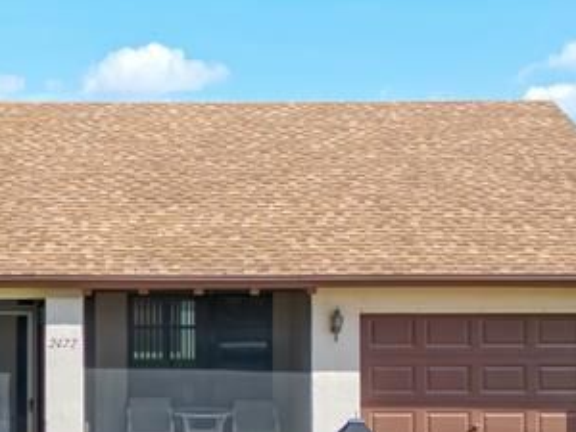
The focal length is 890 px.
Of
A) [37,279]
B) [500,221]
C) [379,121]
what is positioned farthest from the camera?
[379,121]

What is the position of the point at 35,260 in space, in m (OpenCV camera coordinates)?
(-3.02, 0.52, 10.36)

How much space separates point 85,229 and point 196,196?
70.6 inches

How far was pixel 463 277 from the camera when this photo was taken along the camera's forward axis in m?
11.0

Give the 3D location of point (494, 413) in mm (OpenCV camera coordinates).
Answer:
(2469, 2440, 11487)

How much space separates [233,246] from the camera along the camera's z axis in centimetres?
1114

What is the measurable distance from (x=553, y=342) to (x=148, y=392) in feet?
16.5

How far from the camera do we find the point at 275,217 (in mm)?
11888

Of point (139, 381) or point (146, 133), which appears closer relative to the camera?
point (139, 381)

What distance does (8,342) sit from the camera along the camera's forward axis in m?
10.6

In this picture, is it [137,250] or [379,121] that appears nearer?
[137,250]

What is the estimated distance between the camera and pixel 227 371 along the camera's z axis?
11.7 m

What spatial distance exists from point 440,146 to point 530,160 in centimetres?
129

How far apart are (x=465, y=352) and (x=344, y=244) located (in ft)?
6.46

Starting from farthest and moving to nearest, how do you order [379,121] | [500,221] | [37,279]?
[379,121] → [500,221] → [37,279]

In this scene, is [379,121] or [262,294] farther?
[379,121]

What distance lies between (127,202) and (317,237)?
2.60 m

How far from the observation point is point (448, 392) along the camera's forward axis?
1138 cm

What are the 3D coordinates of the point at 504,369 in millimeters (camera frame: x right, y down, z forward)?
(2578, 1897, 11522)

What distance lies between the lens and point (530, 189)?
1329cm

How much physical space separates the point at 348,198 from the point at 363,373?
256 cm

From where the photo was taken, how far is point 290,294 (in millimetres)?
11967

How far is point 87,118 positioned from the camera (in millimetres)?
14771
